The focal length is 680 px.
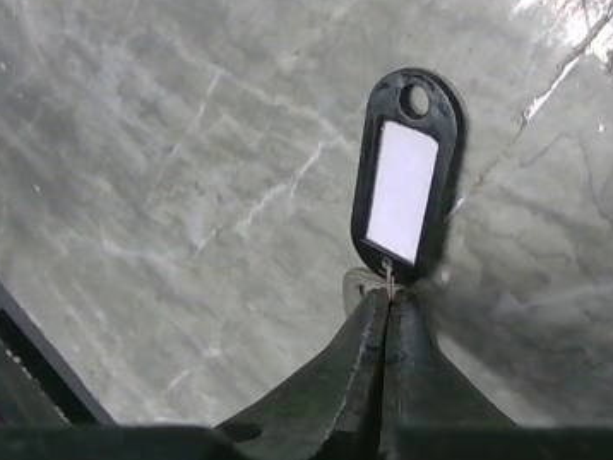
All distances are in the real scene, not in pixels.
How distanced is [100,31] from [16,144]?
0.081m

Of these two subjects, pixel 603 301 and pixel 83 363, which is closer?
pixel 603 301

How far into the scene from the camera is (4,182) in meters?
0.278

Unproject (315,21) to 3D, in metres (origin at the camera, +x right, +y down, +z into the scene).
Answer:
(0.002, -0.044, 0.143)

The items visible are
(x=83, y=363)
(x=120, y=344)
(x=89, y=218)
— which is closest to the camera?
(x=89, y=218)

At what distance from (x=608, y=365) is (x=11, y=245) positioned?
0.250 meters

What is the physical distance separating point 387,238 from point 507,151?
0.036 m

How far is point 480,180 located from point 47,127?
162 mm

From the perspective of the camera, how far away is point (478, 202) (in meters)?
0.132

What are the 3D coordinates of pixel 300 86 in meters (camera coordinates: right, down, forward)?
(-0.001, -0.032, 0.153)

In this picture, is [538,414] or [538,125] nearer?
[538,125]

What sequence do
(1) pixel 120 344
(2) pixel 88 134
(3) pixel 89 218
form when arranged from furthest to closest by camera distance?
(1) pixel 120 344
(3) pixel 89 218
(2) pixel 88 134

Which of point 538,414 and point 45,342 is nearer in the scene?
point 538,414

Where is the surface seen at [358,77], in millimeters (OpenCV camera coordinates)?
(11, -32, 141)

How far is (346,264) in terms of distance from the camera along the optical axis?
166 mm

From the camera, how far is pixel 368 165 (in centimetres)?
14.4

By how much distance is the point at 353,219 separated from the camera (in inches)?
6.04

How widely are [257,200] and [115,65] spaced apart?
59 millimetres

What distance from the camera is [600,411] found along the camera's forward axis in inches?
5.18

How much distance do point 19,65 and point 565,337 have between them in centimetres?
19.3

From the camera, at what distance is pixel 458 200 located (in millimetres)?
136

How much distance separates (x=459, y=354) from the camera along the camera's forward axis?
0.152 meters

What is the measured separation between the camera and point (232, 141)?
0.177 m
